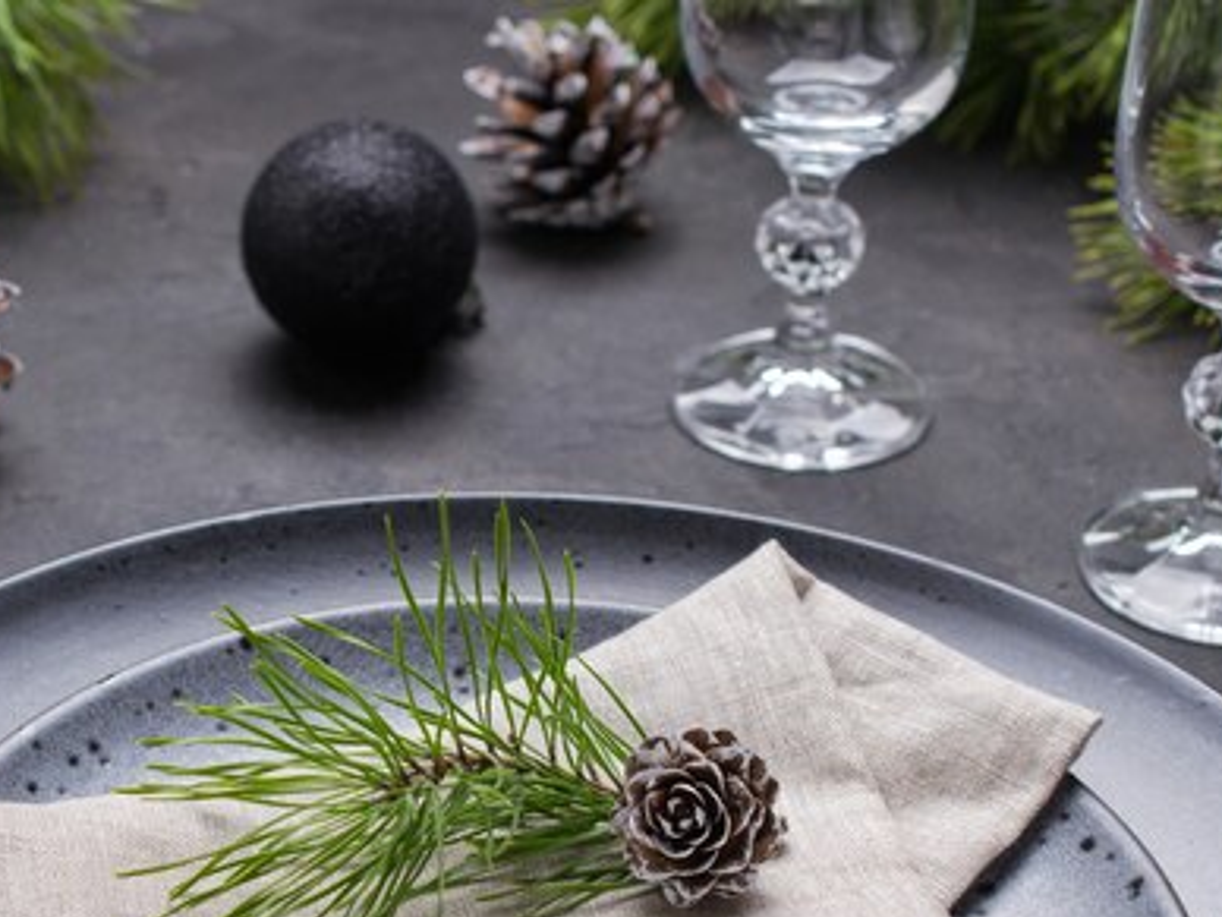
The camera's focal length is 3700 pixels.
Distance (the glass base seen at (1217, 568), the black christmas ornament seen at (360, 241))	20.8 cm
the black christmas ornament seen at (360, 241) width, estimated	5.6 cm
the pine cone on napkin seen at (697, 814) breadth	2.6 cm
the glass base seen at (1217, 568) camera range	77.9 cm
